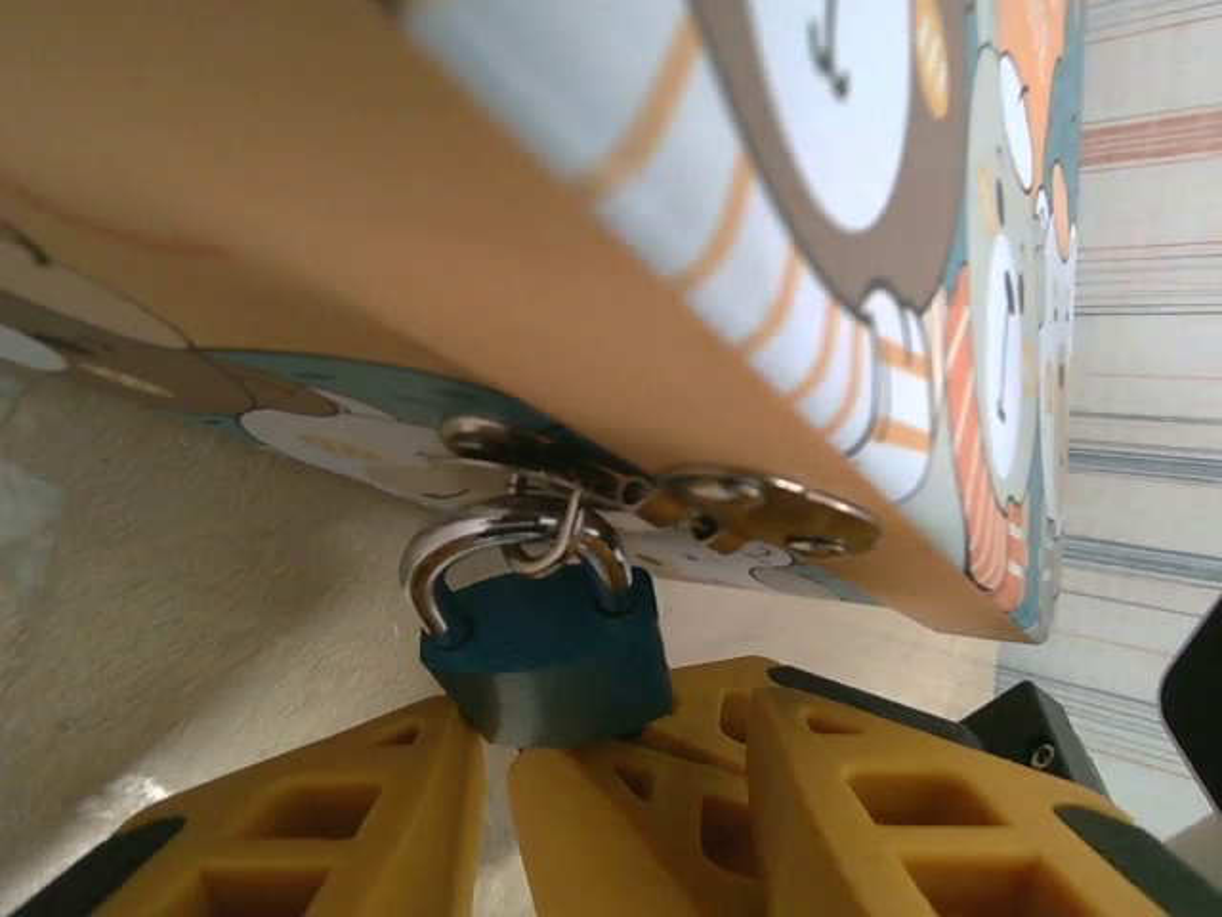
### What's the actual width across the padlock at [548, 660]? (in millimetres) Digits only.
26

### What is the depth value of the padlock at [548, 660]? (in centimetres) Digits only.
7.8

